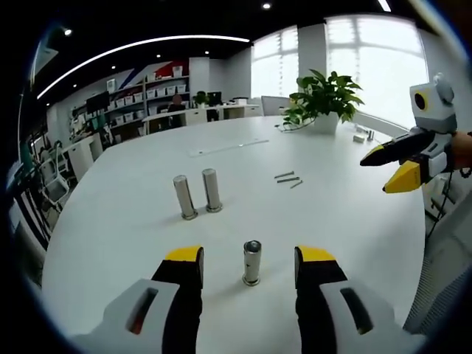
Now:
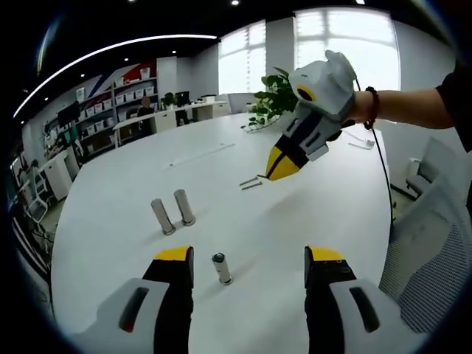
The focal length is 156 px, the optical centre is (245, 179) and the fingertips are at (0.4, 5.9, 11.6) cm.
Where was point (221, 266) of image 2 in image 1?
[254, 258]
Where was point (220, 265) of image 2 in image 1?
[252, 257]
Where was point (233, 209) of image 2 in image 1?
[266, 200]
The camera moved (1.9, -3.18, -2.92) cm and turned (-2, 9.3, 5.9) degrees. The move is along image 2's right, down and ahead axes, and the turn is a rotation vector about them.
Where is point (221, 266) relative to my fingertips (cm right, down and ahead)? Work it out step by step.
Match in image 1: (254, 258)
Lens distortion: too large to triangulate
Estimated depth ≈ 14.0 cm
Right of the camera ≈ -2.4 cm
Down from the camera ≈ 8.8 cm
Offset = (right, down, depth) − fingertips = (-2.4, 8.8, 14.0) − (0.4, 5.9, 11.6) = (-2.8, 2.9, 2.4) cm
Between the fingers? no
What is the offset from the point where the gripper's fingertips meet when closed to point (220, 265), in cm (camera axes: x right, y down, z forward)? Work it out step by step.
Match in image 1: (252, 257)
Lens distortion: too large to triangulate
Estimated depth ≈ 13.9 cm
Right of the camera ≈ -2.6 cm
Down from the camera ≈ 8.7 cm
Offset = (right, down, depth) − fingertips = (-2.6, 8.7, 13.9) − (0.4, 5.9, 11.6) = (-3.0, 2.8, 2.3) cm
Between the fingers? no
